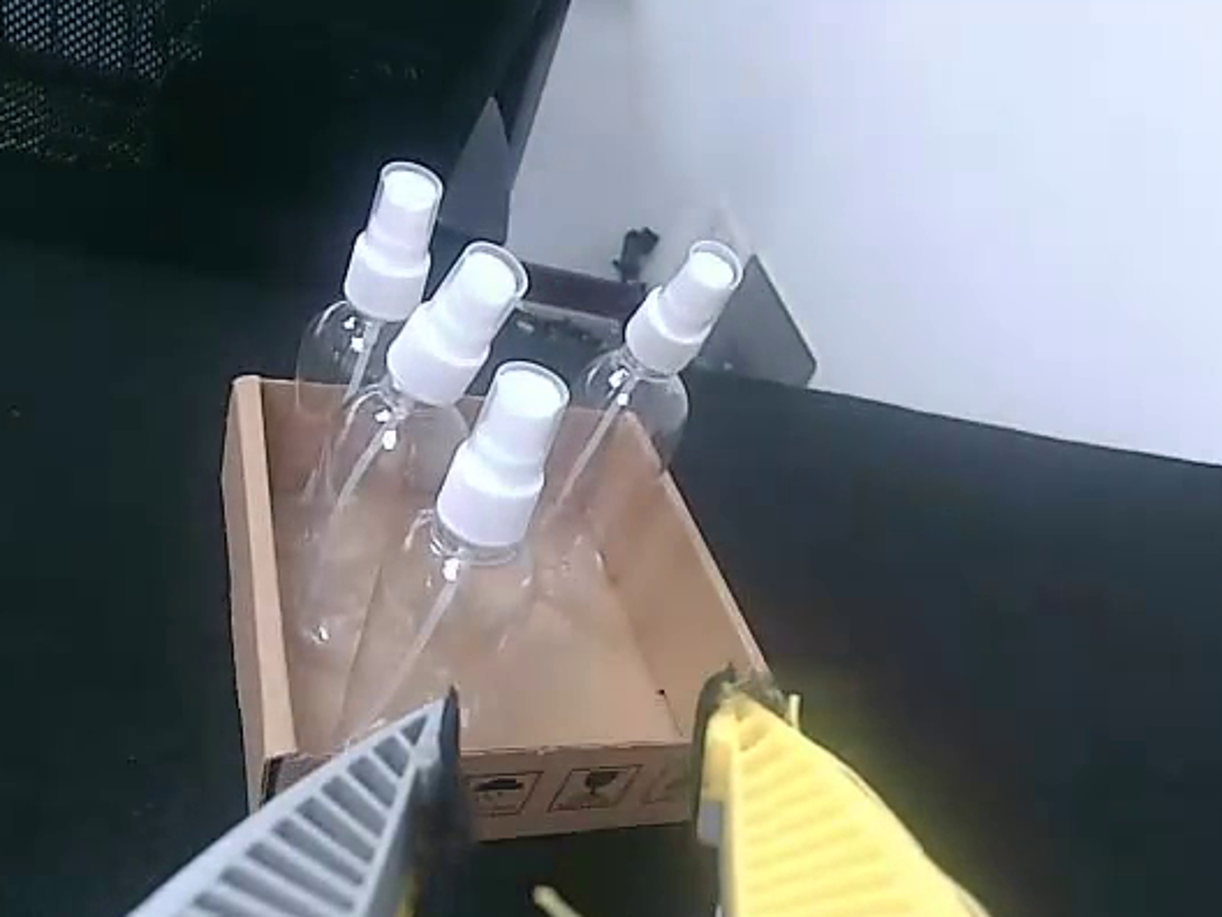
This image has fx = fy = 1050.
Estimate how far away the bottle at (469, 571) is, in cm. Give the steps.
Actual size ≈ 3.7 cm
Opposite edges: (405, 539), (529, 601)
Size in the image = √((529 - 405)² + (601 - 539)²) = 139 px
Depth = focal length × actual size / size in the image = 1050 × 3.7 / 139 = 27.9 cm
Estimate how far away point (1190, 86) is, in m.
0.846
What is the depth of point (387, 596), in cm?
28.4
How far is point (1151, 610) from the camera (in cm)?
52.9
